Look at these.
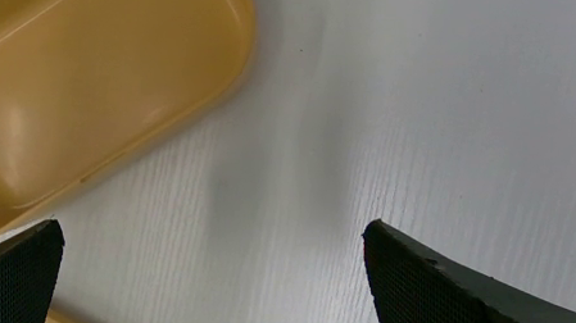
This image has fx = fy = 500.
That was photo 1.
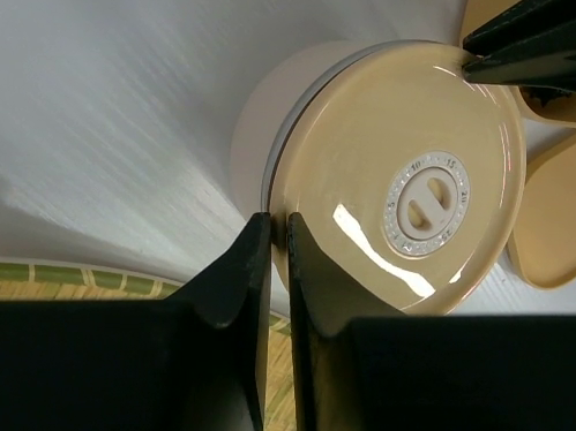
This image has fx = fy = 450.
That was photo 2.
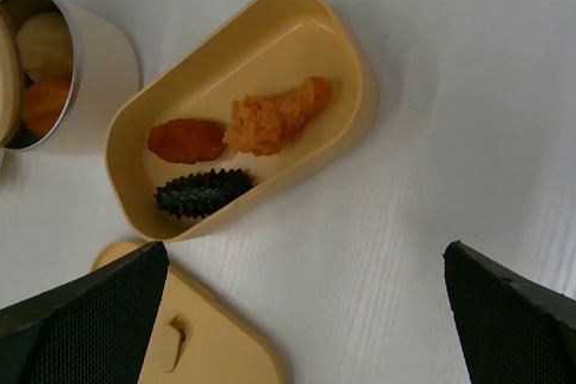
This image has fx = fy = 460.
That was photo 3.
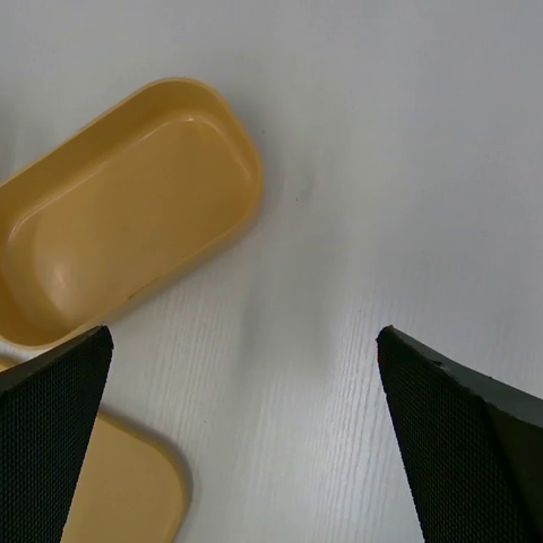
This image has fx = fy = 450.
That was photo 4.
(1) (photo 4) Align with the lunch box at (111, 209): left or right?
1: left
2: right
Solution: 1
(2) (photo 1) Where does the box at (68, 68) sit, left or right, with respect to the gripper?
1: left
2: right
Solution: 1
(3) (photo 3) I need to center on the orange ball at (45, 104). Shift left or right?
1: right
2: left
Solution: 2
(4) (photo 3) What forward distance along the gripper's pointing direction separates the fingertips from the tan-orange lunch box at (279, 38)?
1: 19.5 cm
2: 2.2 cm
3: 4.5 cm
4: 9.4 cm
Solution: 1
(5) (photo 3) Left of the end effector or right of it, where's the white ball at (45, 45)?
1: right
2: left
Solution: 2
